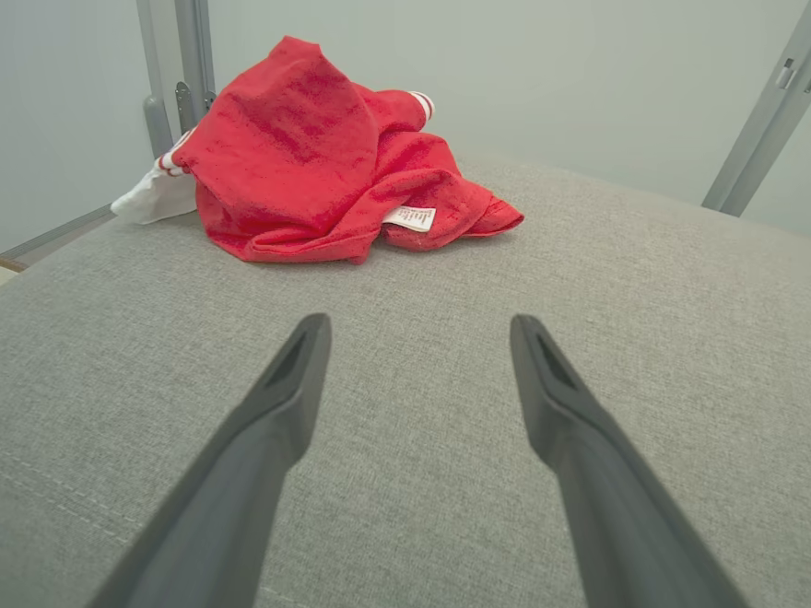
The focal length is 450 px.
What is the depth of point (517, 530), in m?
0.171
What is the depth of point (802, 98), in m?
0.593
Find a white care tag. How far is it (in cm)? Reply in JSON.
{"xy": [413, 218], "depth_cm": 27.7}
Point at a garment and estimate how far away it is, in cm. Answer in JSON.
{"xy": [319, 169], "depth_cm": 27.1}
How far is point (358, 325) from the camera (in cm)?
23.5
